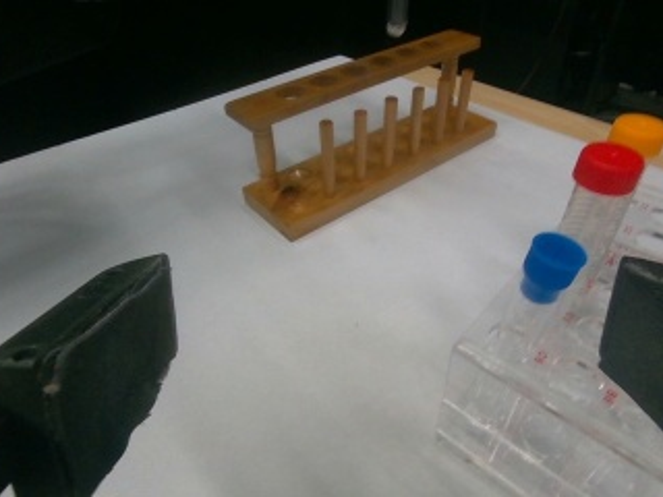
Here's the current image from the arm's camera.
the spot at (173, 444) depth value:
0.217m
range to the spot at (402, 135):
0.407m
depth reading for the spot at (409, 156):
0.382m
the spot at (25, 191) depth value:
0.400m
